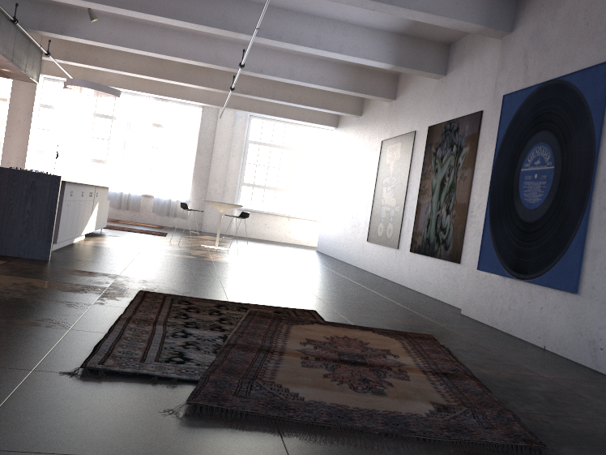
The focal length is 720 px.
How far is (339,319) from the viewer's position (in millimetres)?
6776

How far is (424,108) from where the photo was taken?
12223 mm

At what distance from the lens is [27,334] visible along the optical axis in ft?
14.2

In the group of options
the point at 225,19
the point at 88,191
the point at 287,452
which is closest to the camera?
the point at 287,452

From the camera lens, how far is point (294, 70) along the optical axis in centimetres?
1391

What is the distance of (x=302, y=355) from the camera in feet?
15.0

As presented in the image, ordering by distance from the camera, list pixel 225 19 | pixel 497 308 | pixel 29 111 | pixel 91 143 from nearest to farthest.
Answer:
1. pixel 497 308
2. pixel 225 19
3. pixel 29 111
4. pixel 91 143

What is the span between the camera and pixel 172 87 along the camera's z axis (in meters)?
19.2

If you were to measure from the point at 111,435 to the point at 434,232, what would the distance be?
8.55 metres

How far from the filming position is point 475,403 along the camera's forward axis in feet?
12.8

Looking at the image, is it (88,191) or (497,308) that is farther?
(88,191)

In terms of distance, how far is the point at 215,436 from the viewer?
9.45 ft

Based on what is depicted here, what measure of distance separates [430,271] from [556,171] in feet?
13.4

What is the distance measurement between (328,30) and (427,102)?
2229 mm

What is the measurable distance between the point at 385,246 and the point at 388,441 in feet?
34.2

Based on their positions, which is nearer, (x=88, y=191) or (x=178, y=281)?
(x=178, y=281)

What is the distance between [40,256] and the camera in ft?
27.3

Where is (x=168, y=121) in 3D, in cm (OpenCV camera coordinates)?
(-397, -316, 2187)

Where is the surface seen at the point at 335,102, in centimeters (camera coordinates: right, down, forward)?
(78, -295, 1698)

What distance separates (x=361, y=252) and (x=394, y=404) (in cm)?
1156

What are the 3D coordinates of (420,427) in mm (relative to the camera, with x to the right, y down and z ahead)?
(549, 928, 3299)

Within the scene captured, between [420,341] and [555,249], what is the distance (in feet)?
5.92

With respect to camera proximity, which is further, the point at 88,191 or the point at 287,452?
the point at 88,191
